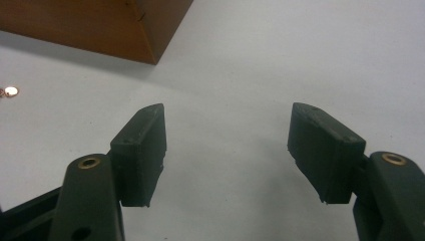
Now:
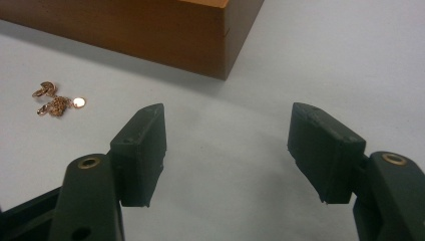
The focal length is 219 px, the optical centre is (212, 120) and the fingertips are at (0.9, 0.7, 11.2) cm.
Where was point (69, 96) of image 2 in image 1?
[1, 86]
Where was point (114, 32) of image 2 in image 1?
[44, 22]
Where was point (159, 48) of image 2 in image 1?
[89, 36]
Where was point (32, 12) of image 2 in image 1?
out of view
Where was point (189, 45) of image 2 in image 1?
[114, 31]
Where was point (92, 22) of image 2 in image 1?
[20, 12]
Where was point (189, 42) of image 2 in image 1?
[113, 28]
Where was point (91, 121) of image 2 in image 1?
[25, 109]
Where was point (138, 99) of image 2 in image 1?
[73, 86]
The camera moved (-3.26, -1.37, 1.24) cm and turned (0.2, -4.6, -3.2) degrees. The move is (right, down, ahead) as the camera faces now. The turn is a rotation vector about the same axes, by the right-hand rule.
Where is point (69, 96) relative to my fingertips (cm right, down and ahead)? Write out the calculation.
Match in image 1: (1, 86)
Lens distortion: small
With the camera's turn undone = (1, 86) rotated by (-0.2, 4.6, 3.2) degrees = (35, 79)
Disparity in x = 35 - 69 = -34 px
Pixels from centre = 35 - 212 = -177 px
Depth = (focal length * move right - pixels from centre * move ahead) / disparity = (219 * (-3.26) - (-177) * 1.24) / (-34) = (-713.94 - (-219.48)) / (-34) = -494.46 / (-34) = 14.5 cm
Right of the camera = (x - centre x) * depth / focal length = (69 - 212) * 14.5 / 219 = -9.5 cm
Down from the camera = (y - centre y) * depth / focal length = (96 - 120) * 14.5 / 219 = -1.6 cm
From the fingertips = (right, down, depth) - fingertips = (-9.5, -1.6, 14.5) - (0.9, 0.7, 11.2) = (-10.4, -2.3, 3.3) cm
Between the fingers? no
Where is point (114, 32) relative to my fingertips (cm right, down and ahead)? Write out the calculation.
Match in image 1: (44, 22)
Lens distortion: small
With the camera's turn undone = (44, 22) rotated by (-0.2, 4.6, 3.2) degrees = (76, 20)
Disparity in x = 76 - 114 = -38 px
Pixels from centre = 76 - 212 = -136 px
Depth = (focal length * move right - pixels from centre * move ahead) / disparity = (219 * (-3.26) - (-136) * 1.24) / (-38) = (-713.94 - (-168.64)) / (-38) = -545.3 / (-38) = 14.3 cm
Right of the camera = (x - centre x) * depth / focal length = (114 - 212) * 14.3 / 219 = -6.4 cm
Down from the camera = (y - centre y) * depth / focal length = (32 - 120) * 14.3 / 219 = -5.7 cm
From the fingertips = (right, down, depth) - fingertips = (-6.4, -5.7, 14.3) - (0.9, 0.7, 11.2) = (-7.3, -6.4, 3.1) cm
Between the fingers? no
